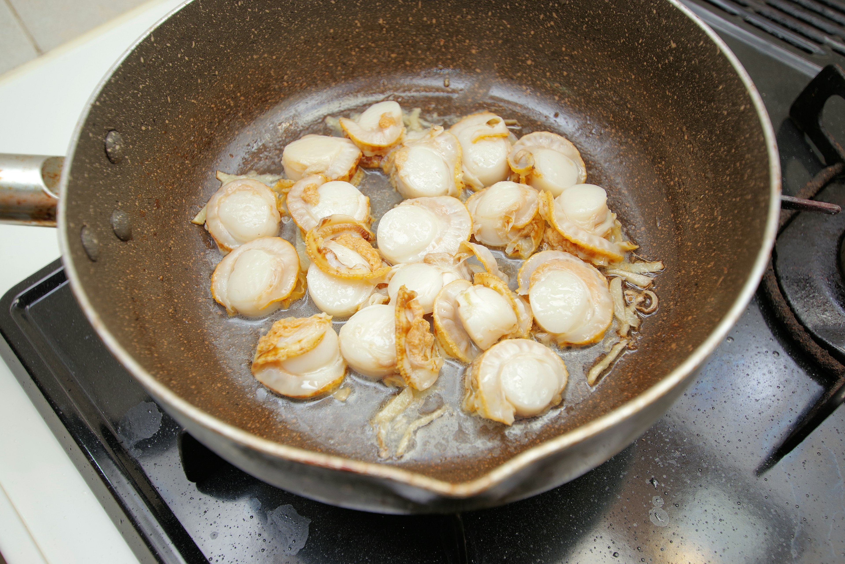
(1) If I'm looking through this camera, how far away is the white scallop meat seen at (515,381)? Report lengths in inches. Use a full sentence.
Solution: Measured from the camera, the white scallop meat seen at (515,381) is 8.7 in away.
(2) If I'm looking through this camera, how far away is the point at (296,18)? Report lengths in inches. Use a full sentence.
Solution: Measured from the camera, the point at (296,18) is 11.8 in away.
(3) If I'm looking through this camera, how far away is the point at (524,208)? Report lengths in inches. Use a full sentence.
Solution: Measured from the camera, the point at (524,208) is 10.4 in away.
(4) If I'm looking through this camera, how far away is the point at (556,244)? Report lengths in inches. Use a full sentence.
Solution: Measured from the camera, the point at (556,244) is 10.3 in away.
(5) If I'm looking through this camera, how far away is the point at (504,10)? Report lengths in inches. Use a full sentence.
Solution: Measured from the camera, the point at (504,10) is 12.0 in away.
